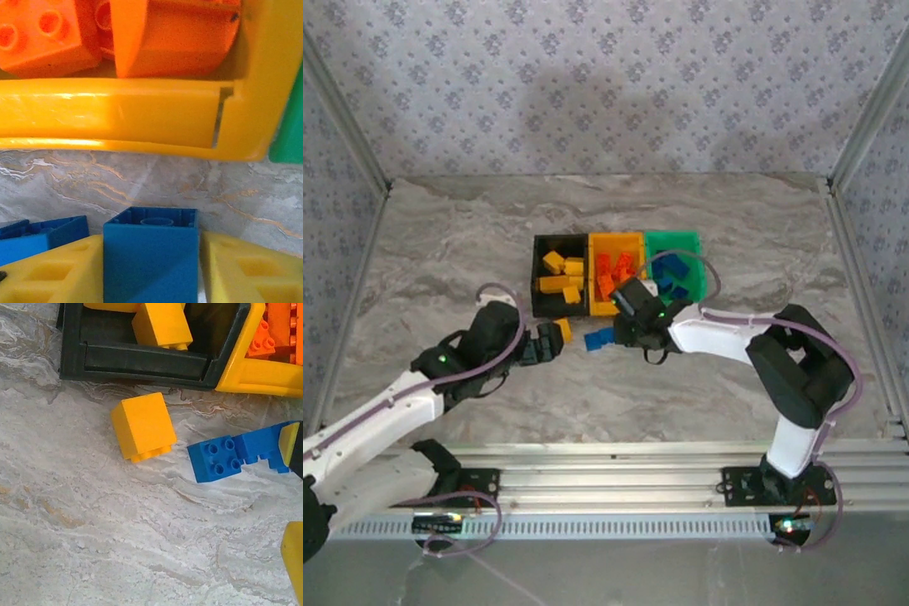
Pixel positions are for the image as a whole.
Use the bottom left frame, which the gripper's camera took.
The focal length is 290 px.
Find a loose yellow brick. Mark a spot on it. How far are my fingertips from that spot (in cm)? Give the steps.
Where the fingertips would meet: pixel (137, 538), depth ≈ 9.3 cm
Loose yellow brick: pixel (143, 427), depth ≈ 19.7 cm
Ahead = object depth − fingertip depth = 19.7 − 9.3 = 10.4 cm
Right of the fingertips ≈ 0.6 cm
Down from the fingertips ≈ -3.7 cm
Straight-line distance = √(ahead² + right² + down²) = √(10.4² + 0.6² + (-3.7)²) = 11.1 cm
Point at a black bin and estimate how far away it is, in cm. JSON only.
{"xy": [137, 363], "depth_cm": 20.0}
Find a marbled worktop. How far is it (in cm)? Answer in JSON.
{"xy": [4, 473], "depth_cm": 19.1}
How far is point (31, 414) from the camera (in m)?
0.20
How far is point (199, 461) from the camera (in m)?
0.23
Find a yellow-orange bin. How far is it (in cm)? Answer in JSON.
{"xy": [270, 381], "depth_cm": 23.9}
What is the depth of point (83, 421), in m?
0.22
